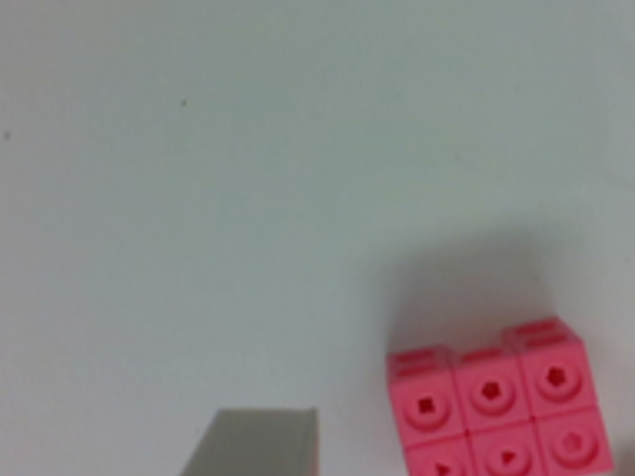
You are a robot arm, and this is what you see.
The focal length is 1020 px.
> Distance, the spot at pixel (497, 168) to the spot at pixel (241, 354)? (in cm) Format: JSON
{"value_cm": 10.3}
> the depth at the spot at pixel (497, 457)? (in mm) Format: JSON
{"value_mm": 300}
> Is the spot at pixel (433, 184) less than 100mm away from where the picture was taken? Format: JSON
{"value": false}
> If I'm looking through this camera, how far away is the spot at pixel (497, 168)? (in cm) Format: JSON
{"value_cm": 32.9}
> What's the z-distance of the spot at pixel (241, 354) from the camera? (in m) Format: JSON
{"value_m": 0.338}
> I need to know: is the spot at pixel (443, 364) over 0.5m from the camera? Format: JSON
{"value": false}
